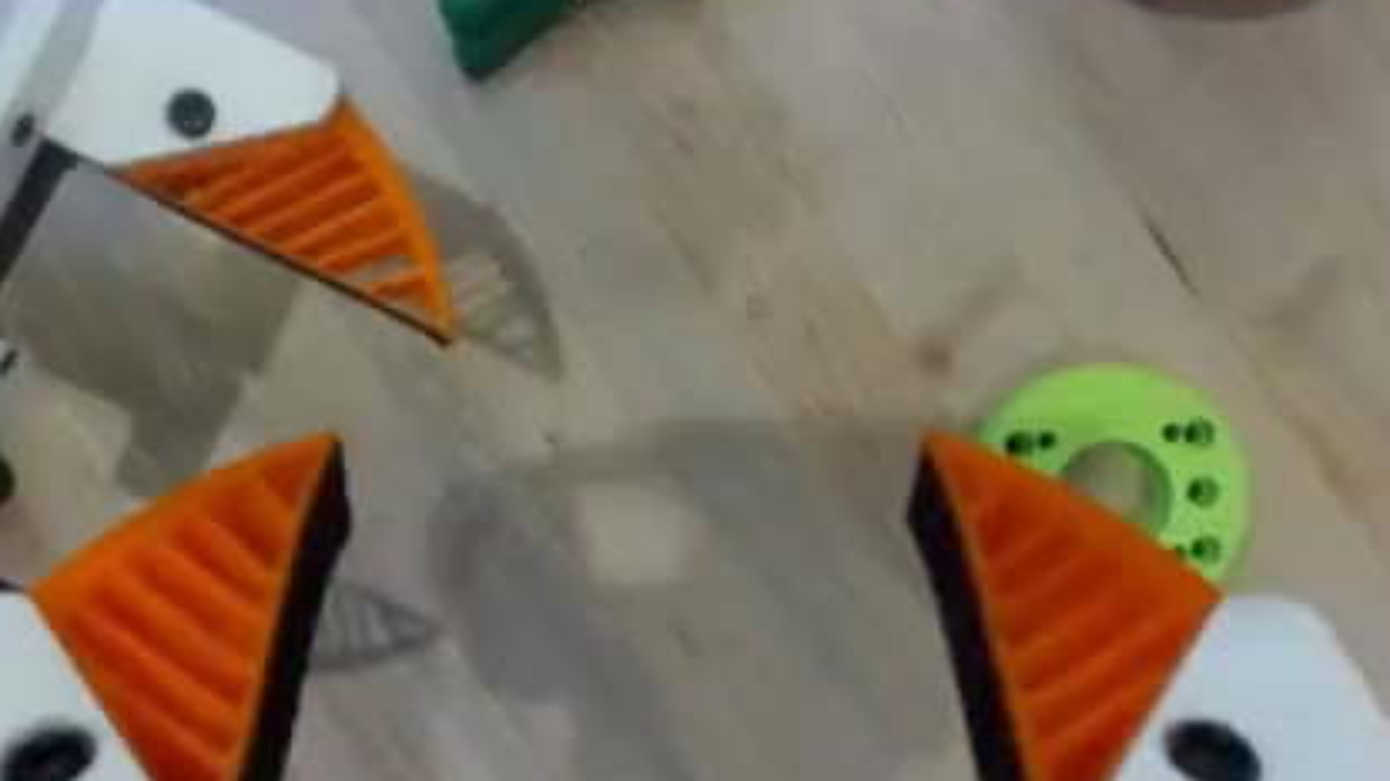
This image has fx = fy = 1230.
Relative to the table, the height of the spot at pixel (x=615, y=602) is 0.0 cm.
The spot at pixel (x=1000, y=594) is 31.8 cm above the table.
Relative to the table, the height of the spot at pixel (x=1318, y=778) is 34.2 cm.
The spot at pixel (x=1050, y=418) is 2.0 cm above the table.
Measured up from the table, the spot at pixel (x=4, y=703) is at 34.1 cm.
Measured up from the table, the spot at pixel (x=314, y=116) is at 17.7 cm.
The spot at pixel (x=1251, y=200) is 0.0 cm above the table.
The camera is 43.4 cm above the table.
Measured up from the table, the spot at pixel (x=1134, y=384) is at 1.9 cm.
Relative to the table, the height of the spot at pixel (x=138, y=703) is 33.6 cm.
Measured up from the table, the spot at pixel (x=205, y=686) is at 33.2 cm.
